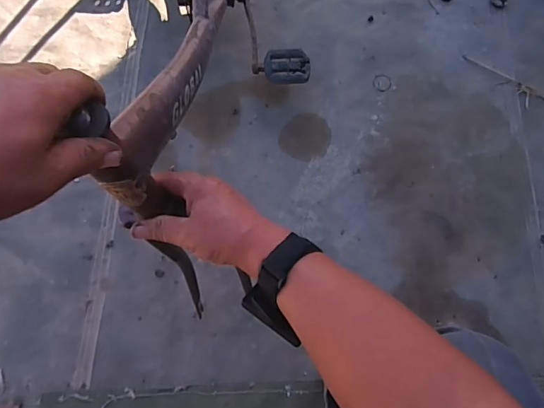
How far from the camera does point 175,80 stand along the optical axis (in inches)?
19.08

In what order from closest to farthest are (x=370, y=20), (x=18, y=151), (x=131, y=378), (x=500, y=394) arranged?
(x=18, y=151) → (x=500, y=394) → (x=131, y=378) → (x=370, y=20)

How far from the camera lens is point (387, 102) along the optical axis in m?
0.836

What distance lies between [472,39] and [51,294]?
1032 mm

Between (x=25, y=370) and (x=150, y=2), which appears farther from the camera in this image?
(x=150, y=2)

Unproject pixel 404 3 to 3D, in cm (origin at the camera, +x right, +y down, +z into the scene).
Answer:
(32.1, -48.7, 88.3)

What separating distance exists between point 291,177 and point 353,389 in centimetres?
55.2

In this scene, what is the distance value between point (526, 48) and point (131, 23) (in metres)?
0.913

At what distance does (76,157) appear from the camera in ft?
0.859

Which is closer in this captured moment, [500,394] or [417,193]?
[500,394]

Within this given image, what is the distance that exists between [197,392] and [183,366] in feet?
0.160

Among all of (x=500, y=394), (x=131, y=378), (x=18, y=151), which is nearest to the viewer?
(x=18, y=151)

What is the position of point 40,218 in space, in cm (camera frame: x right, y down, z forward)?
(-43.2, 2.0, 82.6)

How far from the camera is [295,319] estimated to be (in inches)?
13.41

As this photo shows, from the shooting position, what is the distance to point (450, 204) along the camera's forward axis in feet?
2.544

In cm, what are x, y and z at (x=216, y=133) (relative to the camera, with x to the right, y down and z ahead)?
(-11.1, -15.1, 83.9)

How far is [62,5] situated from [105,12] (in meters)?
0.096

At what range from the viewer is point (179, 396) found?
0.751m

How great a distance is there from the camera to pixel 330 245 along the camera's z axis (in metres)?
0.787

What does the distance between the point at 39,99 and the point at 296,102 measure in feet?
2.169

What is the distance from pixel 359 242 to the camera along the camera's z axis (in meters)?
0.783

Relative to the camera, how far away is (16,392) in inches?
30.46

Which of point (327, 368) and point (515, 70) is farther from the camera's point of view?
point (515, 70)
